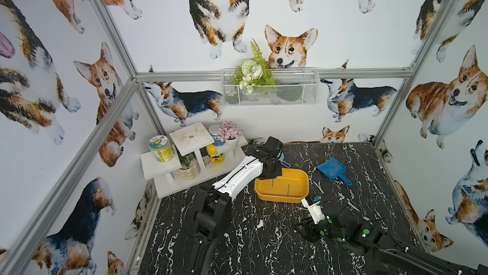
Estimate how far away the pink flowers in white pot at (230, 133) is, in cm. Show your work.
True span ≈ 9.4 cm
Opposite edges: (223, 142), (236, 124)
Span in the image = √((236 − 223)² + (142 − 124)²) = 22 px
Focal length ≈ 220 px
Distance from the camera = focal length × true span / span in the image = 220 × 9.4 / 22 = 94.0 cm
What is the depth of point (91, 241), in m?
0.696
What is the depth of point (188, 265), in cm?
63.4
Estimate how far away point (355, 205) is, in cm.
99.7
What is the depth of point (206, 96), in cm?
103.3
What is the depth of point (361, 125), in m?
1.201
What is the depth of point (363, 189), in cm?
105.1
